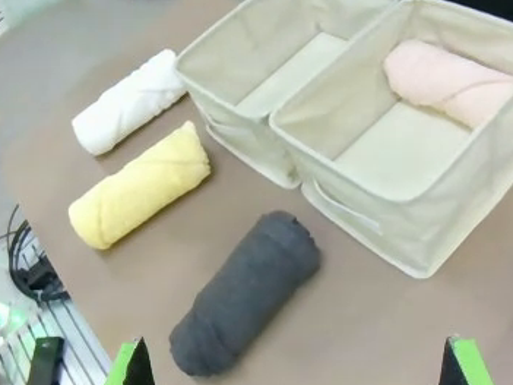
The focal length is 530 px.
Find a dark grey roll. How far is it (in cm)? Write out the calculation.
Location: (276, 258)
Edges: (180, 366), (303, 227)
Apparent size = sqrt((303 - 180)^2 + (366 - 227)^2) = 186 px
Physical size ≈ 20.7 cm
Depth = focal length * physical size / apparent size = 530 * 20.7 / 186 = 59.0 cm
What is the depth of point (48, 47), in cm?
321.9
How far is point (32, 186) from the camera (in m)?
0.907
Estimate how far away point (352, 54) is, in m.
0.639
